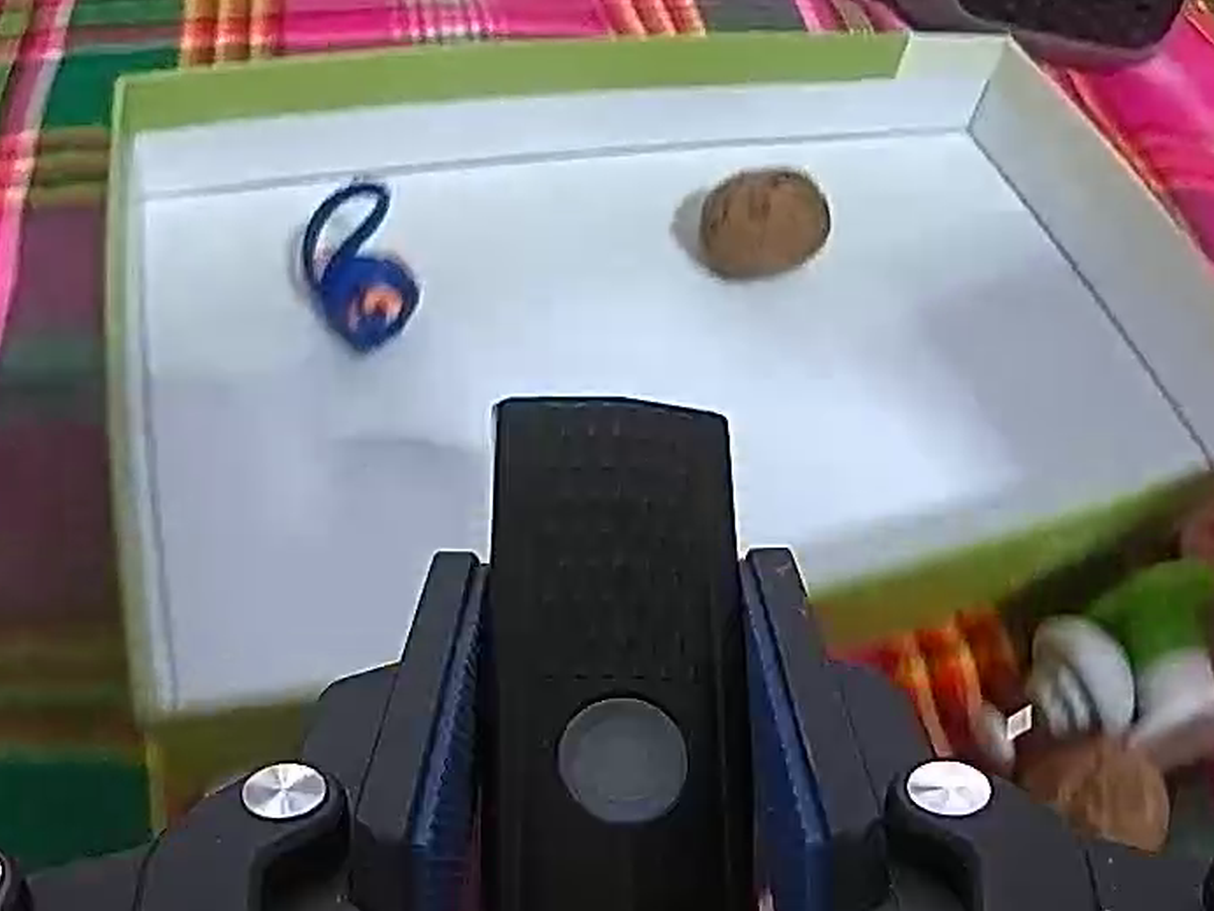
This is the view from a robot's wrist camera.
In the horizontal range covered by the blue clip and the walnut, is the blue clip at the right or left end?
left
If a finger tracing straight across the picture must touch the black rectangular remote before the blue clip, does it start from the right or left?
right
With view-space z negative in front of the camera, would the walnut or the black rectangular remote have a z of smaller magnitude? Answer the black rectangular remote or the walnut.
the black rectangular remote
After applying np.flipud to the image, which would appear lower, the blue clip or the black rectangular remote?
the blue clip
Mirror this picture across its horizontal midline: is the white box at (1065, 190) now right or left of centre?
right
